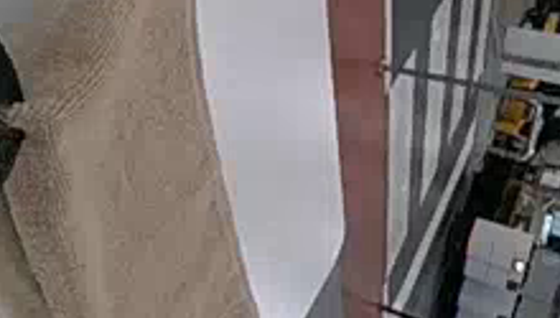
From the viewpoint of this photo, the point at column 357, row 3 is 290.2 cm away.
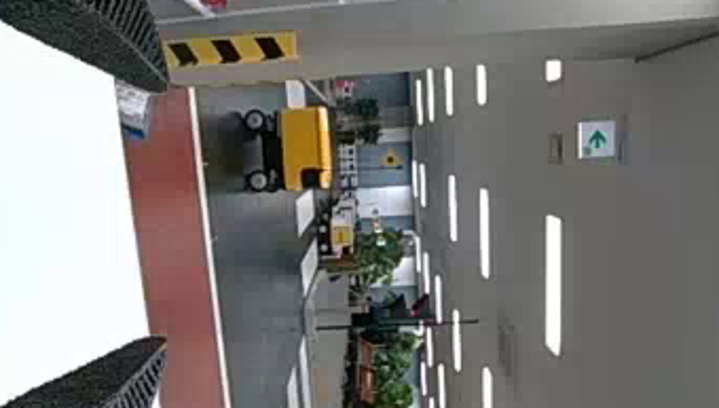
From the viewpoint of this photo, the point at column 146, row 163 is 223.3 cm away.
